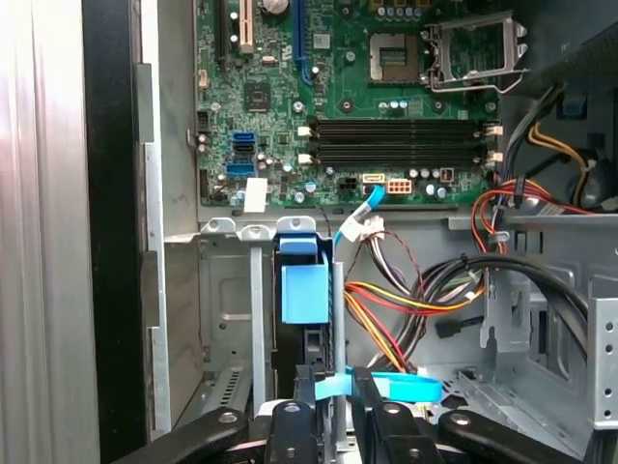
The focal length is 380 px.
Input: Camera-wise, the spot at <186, 206> or the disk located at <305, 295>, which is closer?
Output: disk located at <305, 295>
Input: How far back from the lens is the spot at <455, 407> in centimeters? Number only.
Output: 28.1
Input: What distance is the spot at <420, 212> from the camera at in centimeters? Number only.
Output: 32.6
Input: What's the depth of the spot at <451, 78> in this frame in centimeters? Number only.
Output: 30.1
Input: Please tell me the depth of the spot at <456, 291> as seen from the camera. I need it in centimeters. Number only.
Output: 29.7
